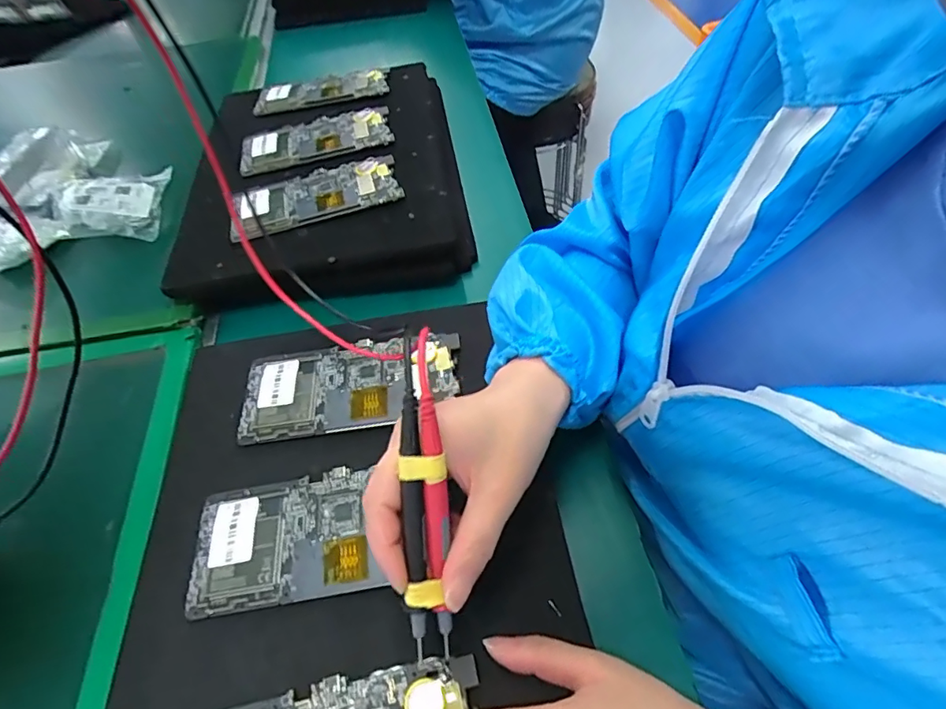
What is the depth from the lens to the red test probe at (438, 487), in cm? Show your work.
Edge pixels: (426, 327), (444, 655)
Real span across the line of sight ~ 14.7 cm
Apparent span = sqrt((444 - 426)**2 + (655 - 327)**2) = 328 px
Focal length ~ 520 px
Depth = focal length * real span / apparent span = 520 * 14.7 / 328 = 23.3 cm
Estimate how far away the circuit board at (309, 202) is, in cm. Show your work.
Edge pixels: (239, 217), (394, 174)
Real span across the line of sight ~ 14.9 cm
Apparent span = sqrt((394 - 239)**2 + (217 - 174)**2) = 161 px
Depth = focal length * real span / apparent span = 520 * 14.9 / 161 = 48.1 cm
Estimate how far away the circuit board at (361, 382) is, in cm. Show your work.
Edge pixels: (242, 406), (456, 375)
Real span across the line of sight ~ 15.5 cm
Apparent span = sqrt((456 - 242)**2 + (406 - 375)**2) = 216 px
Depth = focal length * real span / apparent span = 520 * 15.5 / 216 = 37.3 cm
